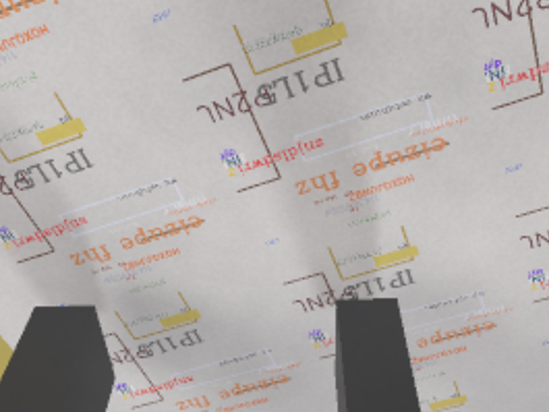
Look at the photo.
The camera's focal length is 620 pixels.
Q1. Which object lies further away from the lens, the spot at (434, 288) or the book at (199, 110)?
A1. The spot at (434, 288) is further.

Q2. Figure out the depth difference between the spot at (189, 379) and the closer spot at (110, 85)
A2. 43 mm farther.

Q3. Give me the range from the camera to the spot at (440, 404).
A3. I'd say 159 mm.

Q4. Check whether the distance from the camera to the spot at (527, 160) is below 90 mm.
A4. no

Q5. the depth at the spot at (448, 36)?
A5. It's roughly 105 mm from the lens.

